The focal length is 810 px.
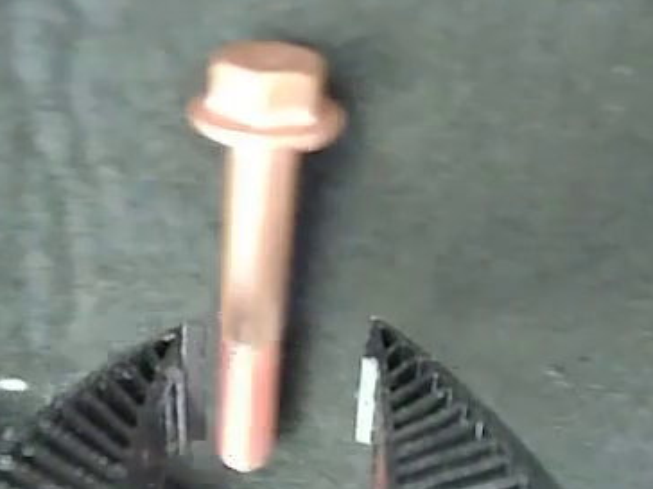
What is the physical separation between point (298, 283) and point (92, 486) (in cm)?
7.2

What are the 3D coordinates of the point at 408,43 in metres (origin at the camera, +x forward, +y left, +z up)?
(0.137, -0.014, 0.034)

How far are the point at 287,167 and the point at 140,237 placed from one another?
34mm

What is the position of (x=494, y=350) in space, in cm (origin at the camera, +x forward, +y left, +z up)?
(16.9, -3.4, -2.1)

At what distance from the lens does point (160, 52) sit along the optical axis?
0.439 ft

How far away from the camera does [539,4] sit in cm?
13.5

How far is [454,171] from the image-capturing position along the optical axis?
0.488 ft

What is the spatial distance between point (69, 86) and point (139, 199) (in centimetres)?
2.4

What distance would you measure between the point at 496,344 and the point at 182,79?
0.082 m

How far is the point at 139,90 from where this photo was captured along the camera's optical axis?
0.137 meters

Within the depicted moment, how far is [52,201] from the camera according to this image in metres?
0.146

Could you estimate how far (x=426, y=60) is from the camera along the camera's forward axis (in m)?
0.138

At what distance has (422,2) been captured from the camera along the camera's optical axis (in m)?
0.134

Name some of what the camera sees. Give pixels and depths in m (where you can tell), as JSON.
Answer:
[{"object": "copper bolt", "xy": [257, 246], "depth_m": 0.142}, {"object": "mat", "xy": [605, 67]}]

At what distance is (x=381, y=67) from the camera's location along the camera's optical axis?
13.8 centimetres
